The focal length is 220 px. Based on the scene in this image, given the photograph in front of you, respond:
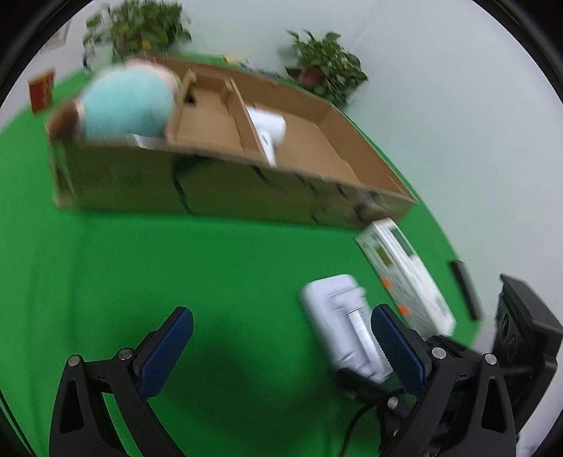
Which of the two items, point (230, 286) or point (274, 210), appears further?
point (274, 210)

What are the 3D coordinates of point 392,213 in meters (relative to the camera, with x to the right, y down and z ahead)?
(0.152, -0.041, 0.268)

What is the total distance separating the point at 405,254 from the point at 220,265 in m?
0.212

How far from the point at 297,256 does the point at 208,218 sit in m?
0.091

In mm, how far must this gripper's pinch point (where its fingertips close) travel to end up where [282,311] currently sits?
42

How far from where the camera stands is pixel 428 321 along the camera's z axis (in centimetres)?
19.6

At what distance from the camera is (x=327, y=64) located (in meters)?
0.728

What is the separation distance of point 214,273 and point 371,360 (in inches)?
5.62

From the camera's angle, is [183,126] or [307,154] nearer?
[183,126]

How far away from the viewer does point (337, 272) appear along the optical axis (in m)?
0.220

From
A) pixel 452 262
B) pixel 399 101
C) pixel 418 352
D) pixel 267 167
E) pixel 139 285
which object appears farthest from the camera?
pixel 399 101

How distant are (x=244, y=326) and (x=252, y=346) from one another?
0.016 metres

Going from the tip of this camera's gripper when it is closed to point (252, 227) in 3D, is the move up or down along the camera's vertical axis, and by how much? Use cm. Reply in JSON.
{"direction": "up", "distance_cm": 5.0}

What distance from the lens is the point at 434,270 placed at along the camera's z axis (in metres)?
0.342

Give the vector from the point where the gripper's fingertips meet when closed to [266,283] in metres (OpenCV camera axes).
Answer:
(-0.012, -0.002, 0.047)

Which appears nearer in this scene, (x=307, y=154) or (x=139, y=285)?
(x=139, y=285)

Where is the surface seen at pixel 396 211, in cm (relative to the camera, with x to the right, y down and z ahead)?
(15.6, -4.4, 26.5)

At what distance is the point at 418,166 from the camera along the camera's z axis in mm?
624

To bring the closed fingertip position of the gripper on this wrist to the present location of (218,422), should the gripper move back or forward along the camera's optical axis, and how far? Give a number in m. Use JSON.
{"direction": "back", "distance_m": 0.032}

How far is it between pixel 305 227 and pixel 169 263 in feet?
0.483

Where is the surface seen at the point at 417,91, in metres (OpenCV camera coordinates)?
(0.527, -0.591, 0.562)

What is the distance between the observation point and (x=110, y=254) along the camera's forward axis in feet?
0.417

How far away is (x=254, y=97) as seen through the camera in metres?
0.393

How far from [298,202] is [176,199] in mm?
110

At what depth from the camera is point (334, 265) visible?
0.735 feet

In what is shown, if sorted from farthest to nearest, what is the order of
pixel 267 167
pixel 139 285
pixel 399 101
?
pixel 399 101 → pixel 267 167 → pixel 139 285

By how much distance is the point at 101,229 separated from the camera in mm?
132
